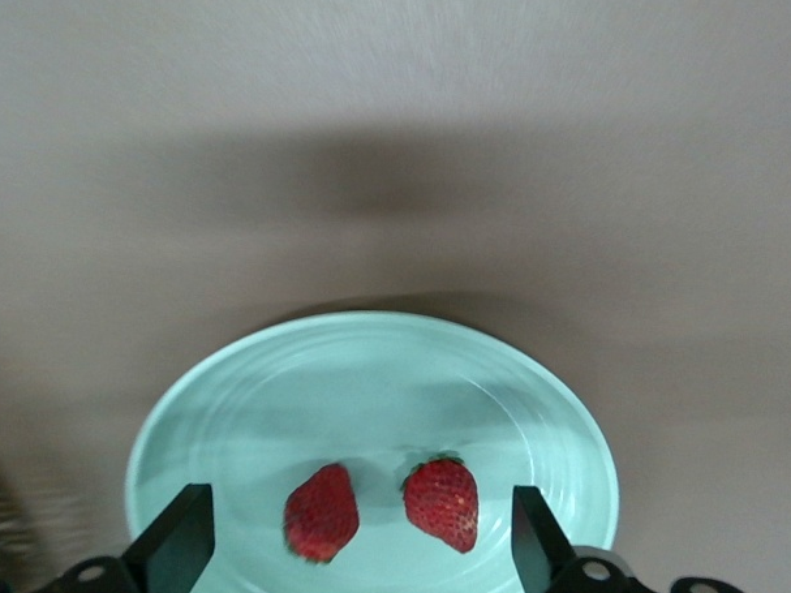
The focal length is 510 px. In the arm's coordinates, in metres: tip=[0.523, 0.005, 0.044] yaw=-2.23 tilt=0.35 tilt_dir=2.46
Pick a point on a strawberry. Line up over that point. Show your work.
Strawberry: at (321, 508)
Going straight down, the gripper lands at: (371, 408)
Gap right in the image ≈ -0.021 m
Gap up in the image ≈ -0.034 m
Image right, in the arm's axes = (cos(yaw), sin(yaw)) = (cos(-2.23), sin(-2.23)) = (-0.612, -0.790)
Image up, in the arm's axes = (-sin(yaw), cos(yaw)) = (0.790, -0.612)
Move = gap right × image right + gap up × image up = -0.021 × (-0.612, -0.790) + (-0.034) × (0.790, -0.612) = (-0.014, 0.037) m
Target = tip + move = (0.523, 0.005) + (-0.014, 0.037) = (0.509, 0.042) m
Length of the move = √((-0.014)² + 0.037²) = 0.040 m
Lined up already (within 0.02 m)? 0.040 ≥ 0.02, so no
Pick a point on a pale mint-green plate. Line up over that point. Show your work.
Pale mint-green plate: at (373, 391)
Going straight down, the gripper lands at: (371, 408)
Gap right in the image ≈ 0.001 m
Gap up in the image ≈ 0.008 m
Image right, in the arm's axes = (cos(yaw), sin(yaw)) = (cos(-2.23), sin(-2.23)) = (-0.612, -0.790)
Image up, in the arm's axes = (-sin(yaw), cos(yaw)) = (0.790, -0.612)
Move = gap right × image right + gap up × image up = 0.001 × (-0.612, -0.790) + 0.008 × (0.790, -0.612) = (0.006, -0.006) m
Target = tip + move = (0.523, 0.005) + (0.006, -0.006) = (0.529, -0.001) m
Length of the move = √(0.006² + (-0.006)²) = 0.008 m
Lined up already (within 0.02 m)? 0.008 < 0.02, so yes
